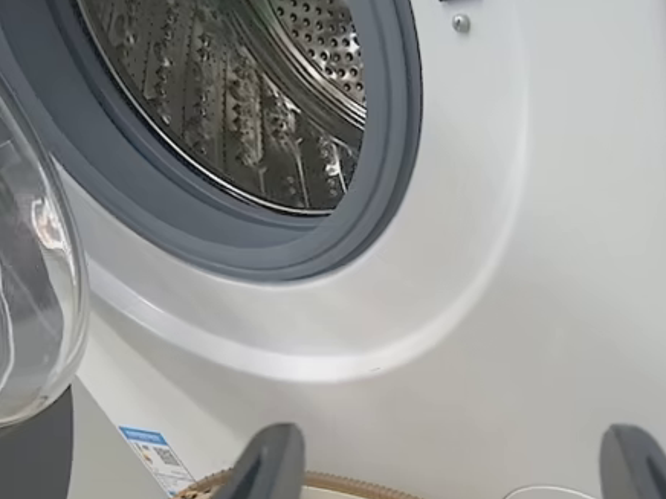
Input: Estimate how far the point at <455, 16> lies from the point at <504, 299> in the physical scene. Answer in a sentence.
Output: In the real scene, the point at <504, 299> and the point at <455, 16> are separated by 14.4 cm, point to point.
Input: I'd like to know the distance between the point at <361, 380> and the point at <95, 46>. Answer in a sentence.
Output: Measured in 3D, the distance from the point at <361, 380> to the point at <95, 46> is 30.1 cm.
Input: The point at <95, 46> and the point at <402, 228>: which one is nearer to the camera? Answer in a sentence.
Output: Comparing how far the point at <95, 46> and the point at <402, 228> are from the camera, the nearer is the point at <402, 228>.
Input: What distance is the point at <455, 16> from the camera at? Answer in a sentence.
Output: The range from the camera to the point at <455, 16> is 33.9 cm.
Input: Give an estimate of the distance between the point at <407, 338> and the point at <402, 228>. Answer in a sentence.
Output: The direct distance between the point at <407, 338> and the point at <402, 228> works out to 7.7 cm.
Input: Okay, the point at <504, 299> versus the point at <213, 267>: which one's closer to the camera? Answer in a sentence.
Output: Comparing the point at <504, 299> with the point at <213, 267>, the nearer to the camera is the point at <504, 299>.
